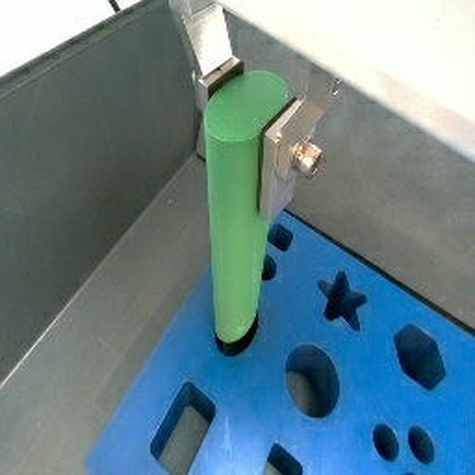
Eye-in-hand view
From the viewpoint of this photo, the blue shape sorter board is 22.9cm away.
